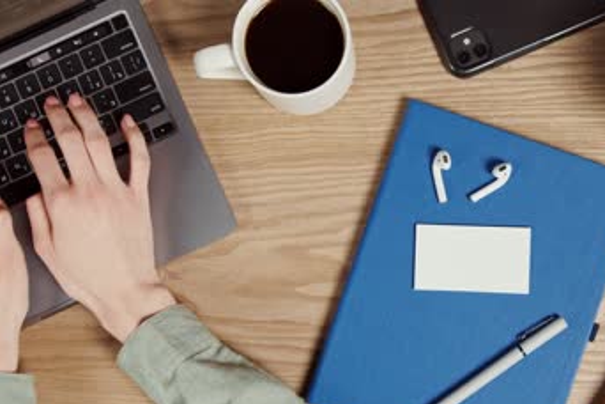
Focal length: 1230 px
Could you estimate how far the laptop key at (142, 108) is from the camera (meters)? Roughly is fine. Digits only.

0.92

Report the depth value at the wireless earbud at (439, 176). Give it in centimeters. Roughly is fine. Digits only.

92

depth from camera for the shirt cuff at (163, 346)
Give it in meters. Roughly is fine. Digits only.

0.91

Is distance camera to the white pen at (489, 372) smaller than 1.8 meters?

Yes

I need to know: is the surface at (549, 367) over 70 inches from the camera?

No

